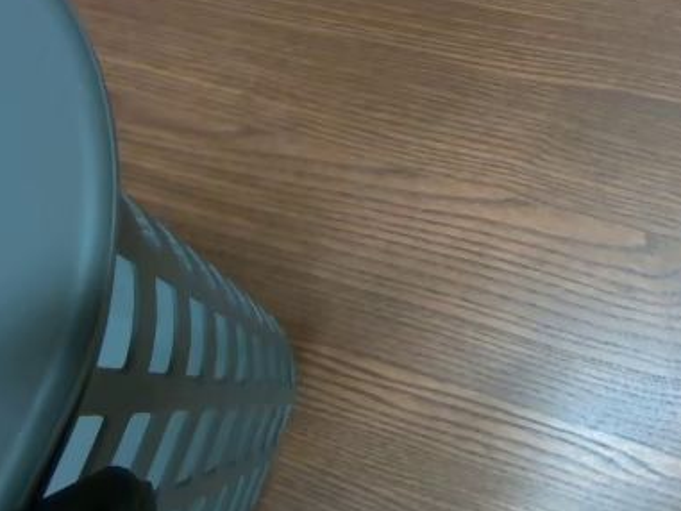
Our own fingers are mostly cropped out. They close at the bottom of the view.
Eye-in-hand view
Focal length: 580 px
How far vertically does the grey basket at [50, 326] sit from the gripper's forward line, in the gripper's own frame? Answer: 3.4 cm up.
